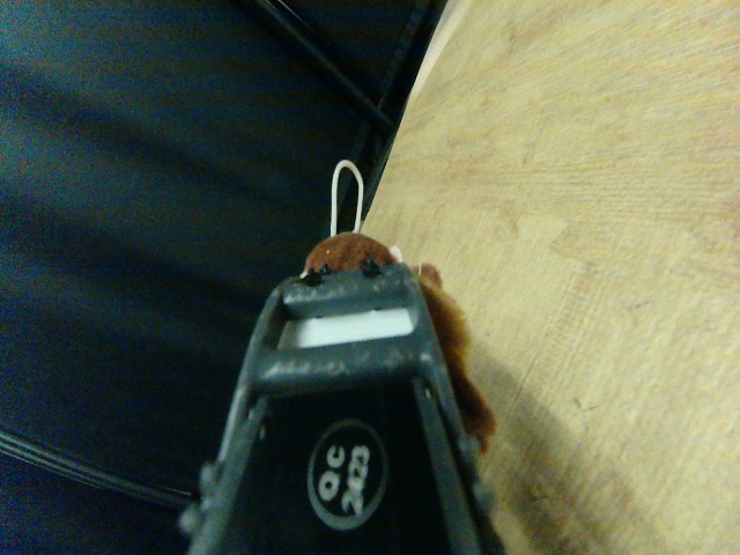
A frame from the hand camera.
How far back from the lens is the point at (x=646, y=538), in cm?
10.8
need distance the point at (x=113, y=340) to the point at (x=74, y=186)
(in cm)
28.5
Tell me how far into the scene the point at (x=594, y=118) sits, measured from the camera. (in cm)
21.2
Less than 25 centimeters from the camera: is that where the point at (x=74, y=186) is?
nope
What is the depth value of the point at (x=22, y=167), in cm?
56.6
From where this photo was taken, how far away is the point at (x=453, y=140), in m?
0.426
